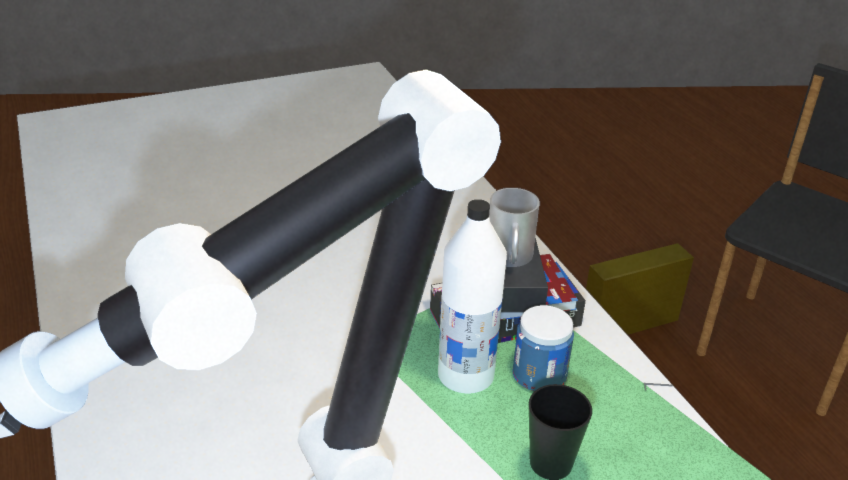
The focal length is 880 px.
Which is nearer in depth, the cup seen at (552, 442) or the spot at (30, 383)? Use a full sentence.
Of the spot at (30, 383) and the cup seen at (552, 442), the one nearer the lens is the spot at (30, 383).

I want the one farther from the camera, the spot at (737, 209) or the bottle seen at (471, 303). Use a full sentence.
Checking the spot at (737, 209) against the bottle seen at (471, 303), the farther from the camera turns out to be the spot at (737, 209).

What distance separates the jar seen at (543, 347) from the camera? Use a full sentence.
From the viewpoint of this photo, the jar seen at (543, 347) is 4.2 ft away.

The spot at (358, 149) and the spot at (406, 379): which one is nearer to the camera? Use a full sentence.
In the comparison between the spot at (358, 149) and the spot at (406, 379), the closer to the camera is the spot at (358, 149).

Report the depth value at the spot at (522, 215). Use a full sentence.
Measured from the camera, the spot at (522, 215) is 4.4 ft away.

